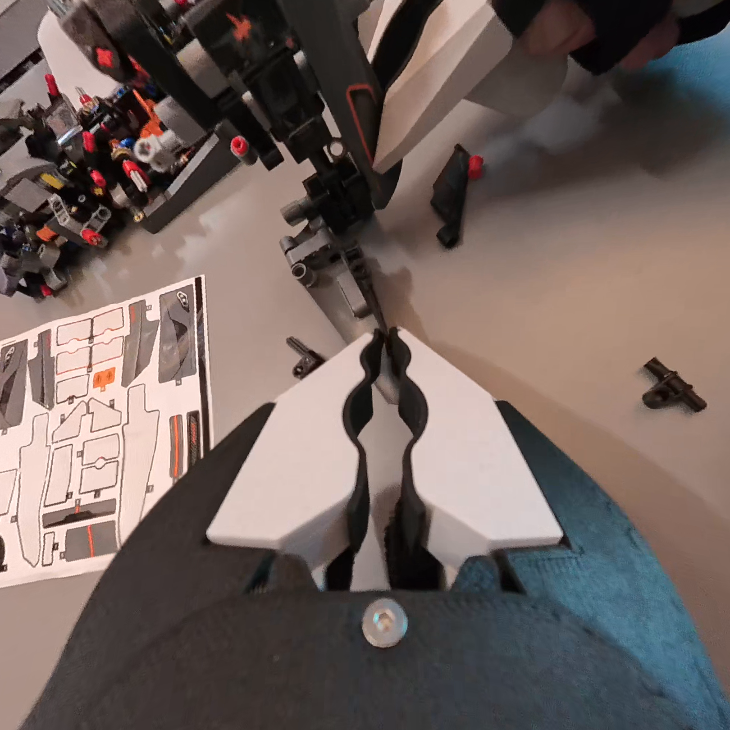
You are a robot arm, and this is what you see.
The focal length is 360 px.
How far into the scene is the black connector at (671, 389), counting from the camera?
0.129 m
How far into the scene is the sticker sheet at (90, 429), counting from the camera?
0.217 m
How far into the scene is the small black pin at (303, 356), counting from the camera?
0.181 m
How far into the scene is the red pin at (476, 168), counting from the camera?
0.175 m
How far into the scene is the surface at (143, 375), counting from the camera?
0.214 m
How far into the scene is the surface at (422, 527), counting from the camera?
0.069 m
